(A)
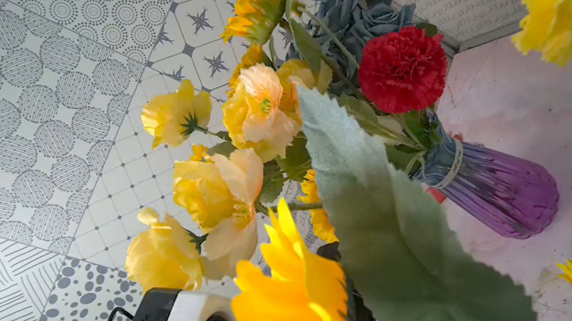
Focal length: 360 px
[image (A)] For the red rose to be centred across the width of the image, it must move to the left.
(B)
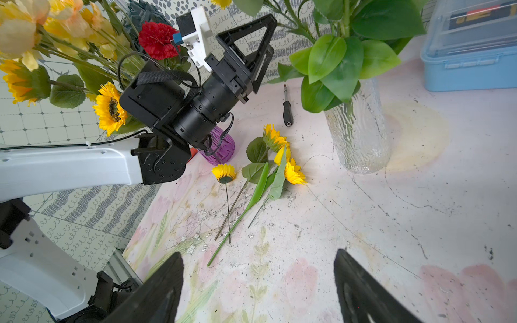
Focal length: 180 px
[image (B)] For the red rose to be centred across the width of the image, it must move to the right.
